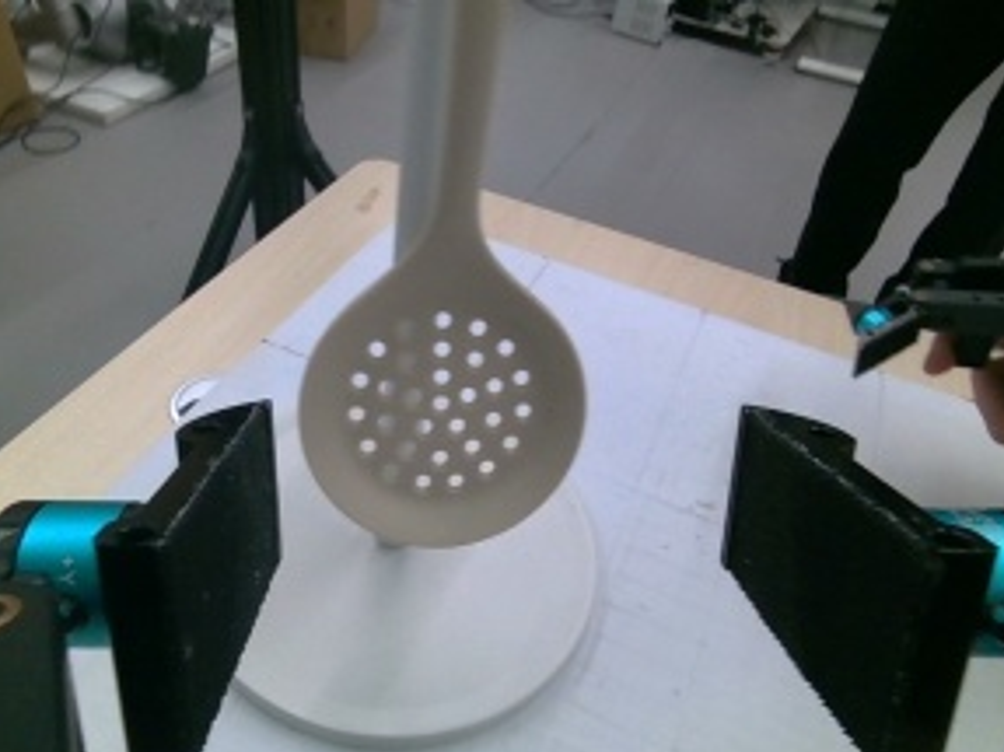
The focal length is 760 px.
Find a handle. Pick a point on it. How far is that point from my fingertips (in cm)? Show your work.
Where the fingertips would meet: pixel (499, 462), depth ≈ 11.2 cm
Handle: pixel (460, 40), depth ≈ 20.9 cm
Forward = object depth - fingertip depth = 20.9 - 11.2 = 9.7 cm
Right of the fingertips ≈ -0.2 cm
Down from the fingertips ≈ -11.1 cm
Straight-line distance = sqrt(forward^2 + right^2 + down^2) = sqrt(9.7^2 + (-0.2)^2 + (-11.1)^2) = 14.7 cm
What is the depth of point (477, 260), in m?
0.25
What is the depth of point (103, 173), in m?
1.88
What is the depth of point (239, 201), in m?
1.41
